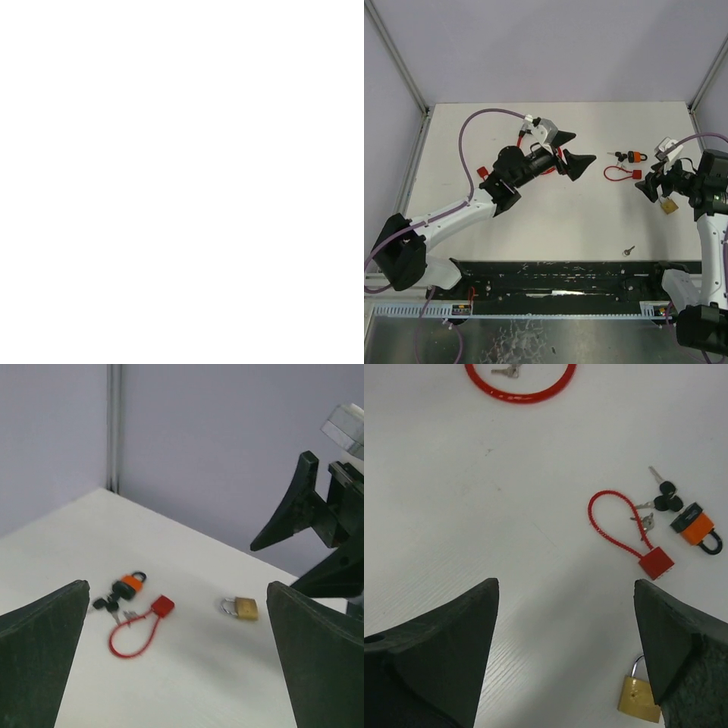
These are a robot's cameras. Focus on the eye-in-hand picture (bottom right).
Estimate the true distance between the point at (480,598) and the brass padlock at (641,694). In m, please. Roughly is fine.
approx. 0.28 m

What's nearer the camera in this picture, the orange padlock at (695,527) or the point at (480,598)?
the point at (480,598)

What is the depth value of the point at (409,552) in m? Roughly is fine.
approx. 0.38 m

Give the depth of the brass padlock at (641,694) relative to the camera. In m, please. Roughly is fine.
approx. 0.32 m

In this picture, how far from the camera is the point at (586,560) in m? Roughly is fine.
approx. 0.38 m

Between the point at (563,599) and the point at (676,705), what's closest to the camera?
the point at (676,705)

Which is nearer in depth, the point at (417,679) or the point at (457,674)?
the point at (417,679)

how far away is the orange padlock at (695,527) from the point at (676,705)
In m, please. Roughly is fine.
approx. 0.33 m

